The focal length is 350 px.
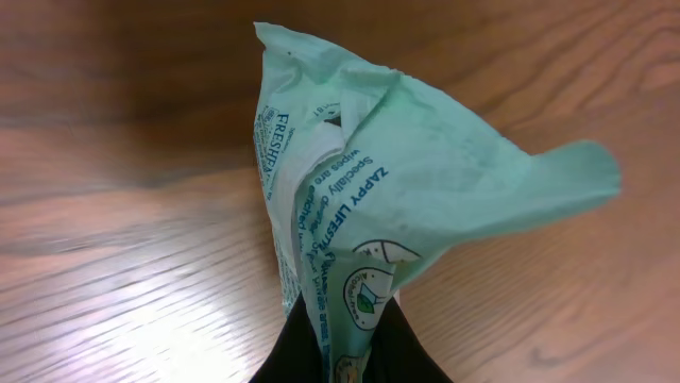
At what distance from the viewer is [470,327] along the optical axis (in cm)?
23.5

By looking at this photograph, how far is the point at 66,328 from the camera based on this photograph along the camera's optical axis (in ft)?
0.424

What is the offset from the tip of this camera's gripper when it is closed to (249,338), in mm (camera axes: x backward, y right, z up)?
(-69, -42, -36)

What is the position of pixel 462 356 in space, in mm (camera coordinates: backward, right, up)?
(-237, 87, -116)

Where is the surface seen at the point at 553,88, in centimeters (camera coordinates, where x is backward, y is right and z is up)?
(-22.5, 14.2, 6.7)

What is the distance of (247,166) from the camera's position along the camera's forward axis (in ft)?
0.484

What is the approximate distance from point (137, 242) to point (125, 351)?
4.7 centimetres

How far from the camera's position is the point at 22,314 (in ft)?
0.402

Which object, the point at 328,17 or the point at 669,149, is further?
the point at 669,149

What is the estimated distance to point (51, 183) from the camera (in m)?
0.119

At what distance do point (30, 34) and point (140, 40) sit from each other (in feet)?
0.101

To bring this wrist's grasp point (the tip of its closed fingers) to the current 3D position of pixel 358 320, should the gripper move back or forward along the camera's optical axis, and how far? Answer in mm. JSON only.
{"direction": "back", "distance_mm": 23}

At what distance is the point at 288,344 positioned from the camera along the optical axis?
65 millimetres

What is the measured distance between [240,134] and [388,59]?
0.080 meters

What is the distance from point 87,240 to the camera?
0.127 metres

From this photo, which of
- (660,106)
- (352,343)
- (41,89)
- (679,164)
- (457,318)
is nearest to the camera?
(352,343)

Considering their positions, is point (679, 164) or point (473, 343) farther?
point (679, 164)

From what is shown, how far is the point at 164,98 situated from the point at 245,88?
0.102ft

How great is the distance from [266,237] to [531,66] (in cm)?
19.0

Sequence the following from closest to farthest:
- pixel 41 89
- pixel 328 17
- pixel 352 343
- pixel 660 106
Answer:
pixel 352 343 < pixel 41 89 < pixel 328 17 < pixel 660 106

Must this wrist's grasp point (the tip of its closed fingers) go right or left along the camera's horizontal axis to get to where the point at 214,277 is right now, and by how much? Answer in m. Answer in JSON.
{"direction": "left", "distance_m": 0.054}

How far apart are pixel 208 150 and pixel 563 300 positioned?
298 millimetres

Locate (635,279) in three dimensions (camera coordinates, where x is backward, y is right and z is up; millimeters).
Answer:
(-332, 291, -87)

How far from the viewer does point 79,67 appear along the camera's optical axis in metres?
0.116

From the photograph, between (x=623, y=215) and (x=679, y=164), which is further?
(x=679, y=164)

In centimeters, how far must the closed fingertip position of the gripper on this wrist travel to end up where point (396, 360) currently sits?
3.8

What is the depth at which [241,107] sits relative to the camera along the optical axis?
142 millimetres
